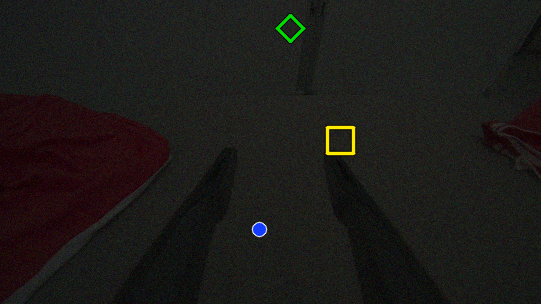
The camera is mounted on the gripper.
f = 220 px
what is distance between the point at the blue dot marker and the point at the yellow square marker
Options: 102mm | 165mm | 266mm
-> 165mm
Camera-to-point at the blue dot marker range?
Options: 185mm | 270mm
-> 185mm
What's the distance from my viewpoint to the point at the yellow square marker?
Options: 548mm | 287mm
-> 287mm
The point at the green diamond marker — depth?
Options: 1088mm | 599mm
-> 599mm
